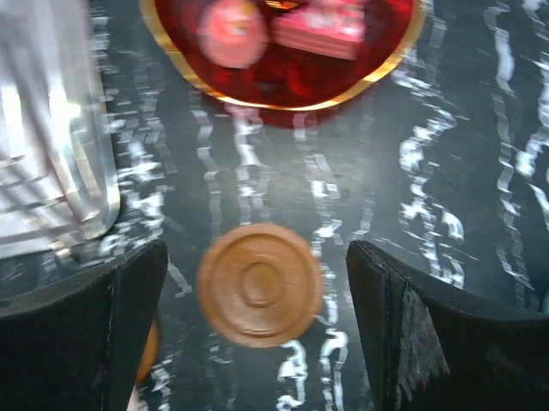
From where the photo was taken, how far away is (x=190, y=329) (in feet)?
1.000

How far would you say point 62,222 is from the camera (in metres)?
0.309

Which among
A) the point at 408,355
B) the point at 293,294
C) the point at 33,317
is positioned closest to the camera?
the point at 33,317

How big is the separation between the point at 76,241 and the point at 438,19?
393 mm

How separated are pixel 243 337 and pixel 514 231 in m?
0.264

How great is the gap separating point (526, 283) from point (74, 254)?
0.415 meters

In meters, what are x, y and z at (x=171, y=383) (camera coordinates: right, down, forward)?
(-0.093, 0.158, 0.303)

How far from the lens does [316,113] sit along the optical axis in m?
0.313

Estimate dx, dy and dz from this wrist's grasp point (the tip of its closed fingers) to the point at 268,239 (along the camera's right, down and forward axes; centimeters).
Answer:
(0.2, 1.0, 15.0)

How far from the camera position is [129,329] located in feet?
0.352

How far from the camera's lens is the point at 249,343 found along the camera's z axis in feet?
0.964

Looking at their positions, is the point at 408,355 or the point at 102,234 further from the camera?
the point at 102,234

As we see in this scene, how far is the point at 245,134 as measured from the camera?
31.3 cm

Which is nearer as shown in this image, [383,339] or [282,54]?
[383,339]

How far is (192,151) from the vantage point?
0.312m

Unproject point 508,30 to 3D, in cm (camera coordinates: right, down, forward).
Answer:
(22.0, -16.8, 31.4)

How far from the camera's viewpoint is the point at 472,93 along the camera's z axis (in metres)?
0.312

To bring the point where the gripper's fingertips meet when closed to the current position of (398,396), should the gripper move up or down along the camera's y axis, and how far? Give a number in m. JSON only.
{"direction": "down", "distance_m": 0.035}

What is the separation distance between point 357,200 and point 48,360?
0.894 ft

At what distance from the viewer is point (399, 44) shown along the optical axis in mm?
281

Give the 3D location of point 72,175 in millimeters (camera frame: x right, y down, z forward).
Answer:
(-188, -31, 311)

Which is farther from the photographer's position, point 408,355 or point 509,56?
point 509,56

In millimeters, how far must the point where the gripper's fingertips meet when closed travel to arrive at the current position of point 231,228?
163

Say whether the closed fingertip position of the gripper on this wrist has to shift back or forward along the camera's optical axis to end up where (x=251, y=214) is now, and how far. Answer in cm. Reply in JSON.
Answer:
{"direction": "forward", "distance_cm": 16.0}

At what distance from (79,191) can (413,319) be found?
0.316 meters

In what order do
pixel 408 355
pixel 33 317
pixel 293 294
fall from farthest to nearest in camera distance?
pixel 293 294 → pixel 408 355 → pixel 33 317

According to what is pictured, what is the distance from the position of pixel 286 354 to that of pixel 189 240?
0.448 feet
